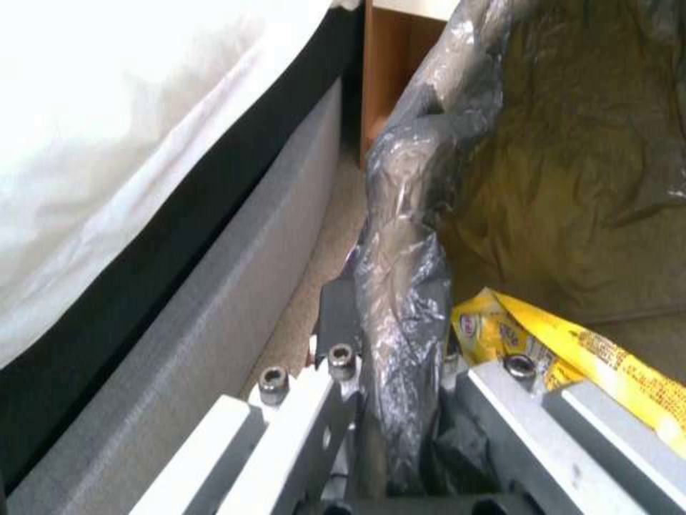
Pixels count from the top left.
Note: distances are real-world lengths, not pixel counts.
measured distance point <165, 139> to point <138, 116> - 3.7 cm
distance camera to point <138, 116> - 25.5 cm
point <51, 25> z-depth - 20.4 cm
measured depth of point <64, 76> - 20.8 cm
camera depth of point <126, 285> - 35.9 cm
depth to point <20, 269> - 22.2 cm
